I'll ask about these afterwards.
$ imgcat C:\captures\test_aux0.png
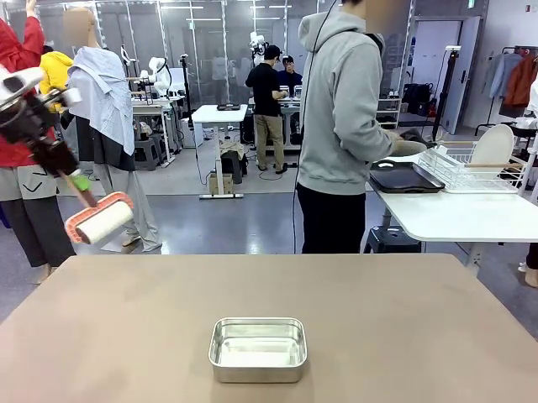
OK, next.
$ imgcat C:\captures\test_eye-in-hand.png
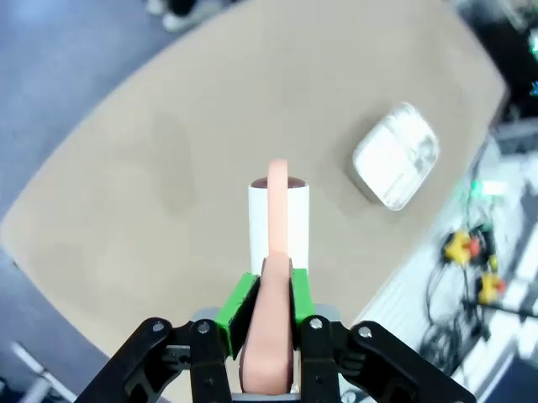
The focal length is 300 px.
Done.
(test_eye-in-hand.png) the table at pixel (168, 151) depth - 456 mm.
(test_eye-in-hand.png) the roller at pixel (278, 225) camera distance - 177 mm.
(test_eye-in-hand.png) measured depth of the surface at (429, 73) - 604 mm.
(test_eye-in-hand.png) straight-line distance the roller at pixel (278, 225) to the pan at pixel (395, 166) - 432 mm.
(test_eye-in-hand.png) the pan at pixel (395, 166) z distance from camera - 532 mm.
